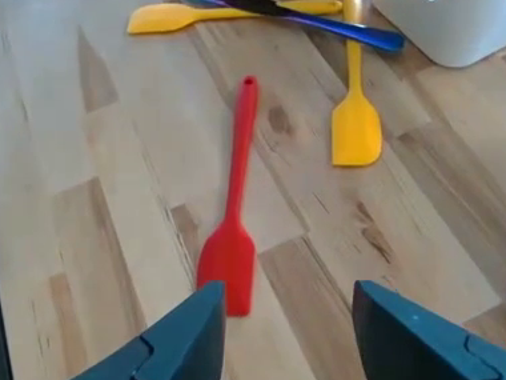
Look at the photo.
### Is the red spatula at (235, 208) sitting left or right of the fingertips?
Left.

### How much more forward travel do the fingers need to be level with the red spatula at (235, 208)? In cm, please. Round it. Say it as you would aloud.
Twenty-one centimetres.

